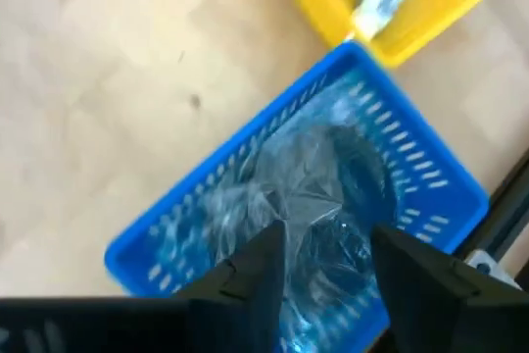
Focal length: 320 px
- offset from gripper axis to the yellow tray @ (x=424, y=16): 8.1cm to the right; 8.5cm up.
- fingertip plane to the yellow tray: 16.0cm.
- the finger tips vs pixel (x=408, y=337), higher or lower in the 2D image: Higher.
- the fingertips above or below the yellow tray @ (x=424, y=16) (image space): Below.
